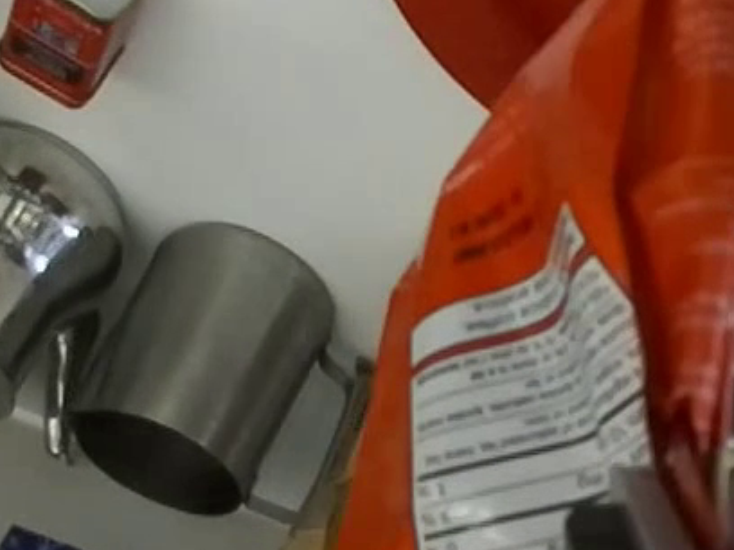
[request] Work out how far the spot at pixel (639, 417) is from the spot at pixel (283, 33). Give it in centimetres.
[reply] 45.2 cm.
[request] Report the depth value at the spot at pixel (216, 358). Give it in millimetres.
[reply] 650 mm.
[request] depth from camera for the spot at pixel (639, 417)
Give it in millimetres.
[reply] 160 mm.
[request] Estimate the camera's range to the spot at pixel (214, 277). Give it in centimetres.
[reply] 67.3 cm.
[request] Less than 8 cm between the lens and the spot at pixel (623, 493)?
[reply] No.
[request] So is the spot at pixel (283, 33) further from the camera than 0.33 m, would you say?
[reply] Yes.
